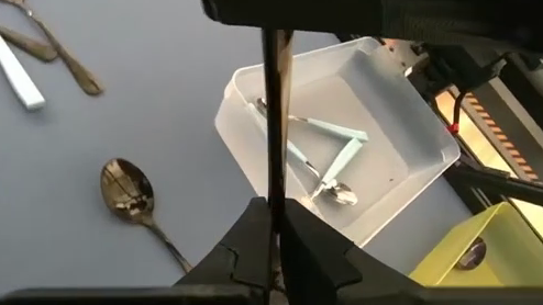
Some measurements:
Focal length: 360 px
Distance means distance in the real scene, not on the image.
The segment joining the point at [242, 87] and the point at [508, 184] has a length of 37.2 cm.
The segment joining the point at [262, 216] and the point at [291, 14] has a length of 4.8 cm.
The point at [368, 79] lies at a distance from the point at [412, 60] of about 8.8 cm.
Looking through the camera, the point at [291, 14] is about 7.6 cm away.
The point at [368, 79] appears at a camera distance of 52.4 cm.
From the lens, the point at [262, 216] is about 9.0 cm away.
From where the picture was taken, the point at [412, 60] is about 55.7 cm away.
